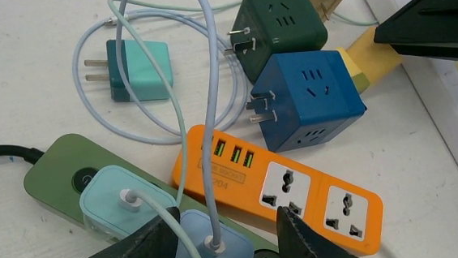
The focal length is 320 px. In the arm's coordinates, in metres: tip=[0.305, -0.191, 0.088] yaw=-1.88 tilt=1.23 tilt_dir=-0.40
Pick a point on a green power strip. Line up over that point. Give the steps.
Green power strip: at (57, 181)
Spot straight below the gripper: (222, 216)
Gap right in the image ≈ -0.091 m
Gap up in the image ≈ 0.025 m
Image right, in the arm's axes = (cos(yaw), sin(yaw)) = (cos(-1.88), sin(-1.88)) = (-0.304, -0.953)
Image up, in the arm's axes = (-sin(yaw), cos(yaw)) = (0.953, -0.304)
Move = gap right × image right + gap up × image up = -0.091 × (-0.304, -0.953) + 0.025 × (0.953, -0.304) = (0.051, 0.079) m
Goal = tip + move = (0.305, -0.191) + (0.051, 0.079) = (0.356, -0.112) m
Length of the move = √(0.051² + 0.079²) = 0.094 m
Lined up to begin with (within 0.02 m)? 0.094 ≥ 0.02, so no
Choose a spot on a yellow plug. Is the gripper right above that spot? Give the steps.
Yellow plug: at (375, 59)
Spot straight below the gripper: (222, 216)
Gap right in the image ≈ 0.140 m
Gap up in the image ≈ 0.152 m
Image right, in the arm's axes = (cos(yaw), sin(yaw)) = (cos(-1.88), sin(-1.88)) = (-0.304, -0.953)
Image up, in the arm's axes = (-sin(yaw), cos(yaw)) = (0.953, -0.304)
Move = gap right × image right + gap up × image up = 0.140 × (-0.304, -0.953) + 0.152 × (0.953, -0.304) = (0.102, -0.180) m
Goal = tip + move = (0.305, -0.191) + (0.102, -0.180) = (0.407, -0.371) m
Length of the move = √(0.102² + (-0.180)²) = 0.207 m
Lined up (within 0.02 m)? 0.207 ≥ 0.02, so no
